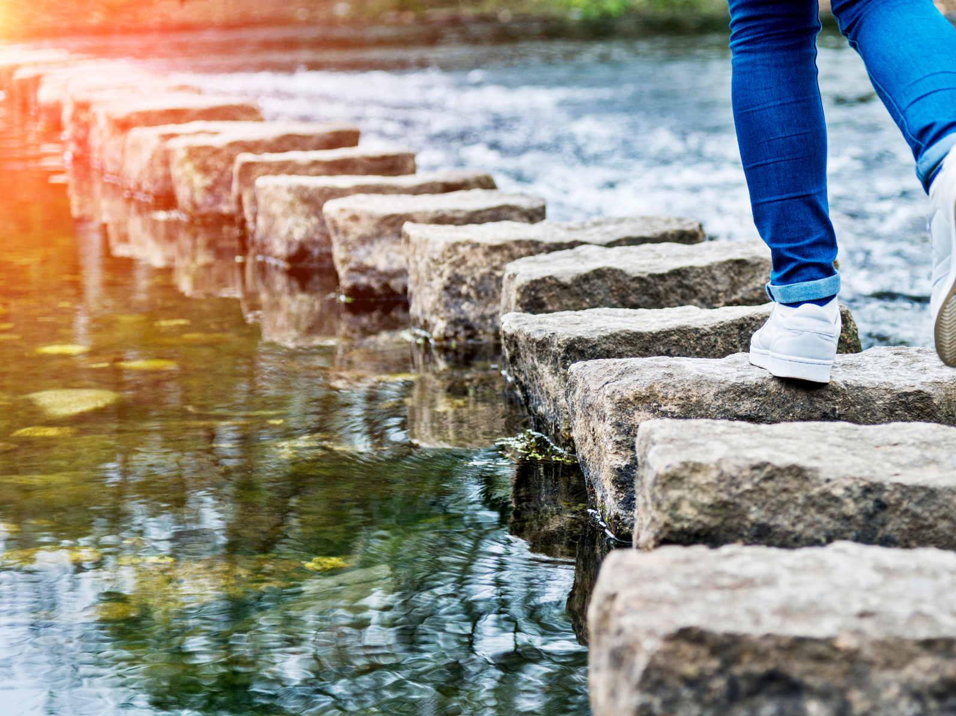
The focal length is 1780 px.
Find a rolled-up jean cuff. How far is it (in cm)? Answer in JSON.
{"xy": [805, 290], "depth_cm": 250.3}
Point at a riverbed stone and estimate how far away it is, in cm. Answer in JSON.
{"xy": [885, 488], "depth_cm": 217.2}
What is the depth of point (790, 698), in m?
1.838
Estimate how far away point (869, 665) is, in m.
1.832
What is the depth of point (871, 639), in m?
1.833
